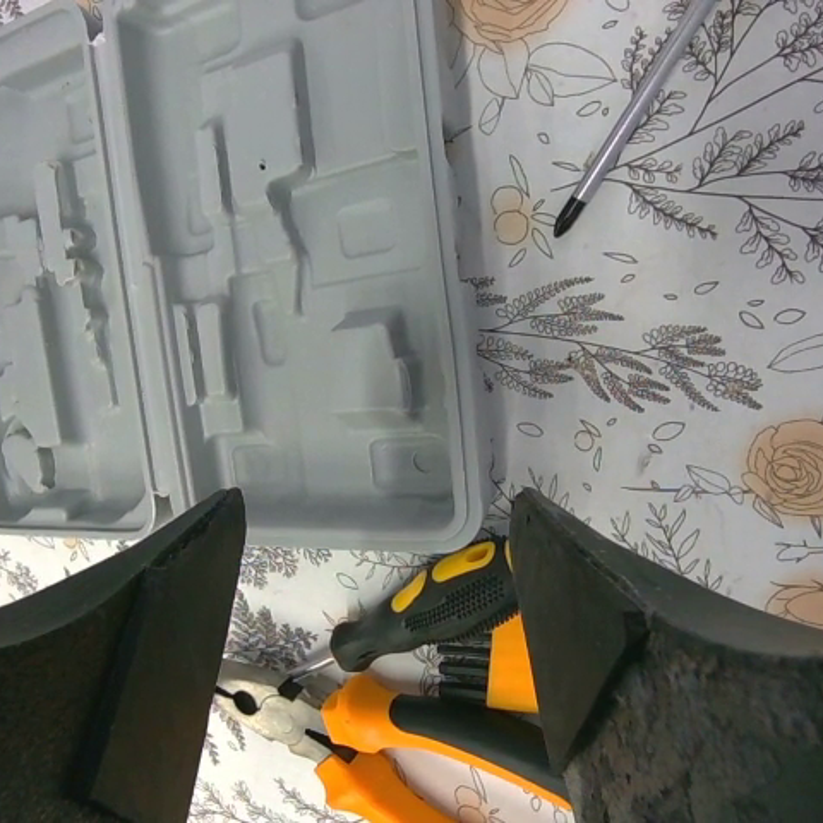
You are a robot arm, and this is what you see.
1. Reading the photo row by row from the bottom, which of the orange-and-black pliers seen at (343, 727) or the black-yellow screwdriver seen at (458, 599) would you reach first?
the orange-and-black pliers
2. If y increases upward from the bottom of the image, is the y of the orange-and-black pliers seen at (343, 727) minus the y of the black-yellow screwdriver seen at (458, 599) negative or positive?
negative
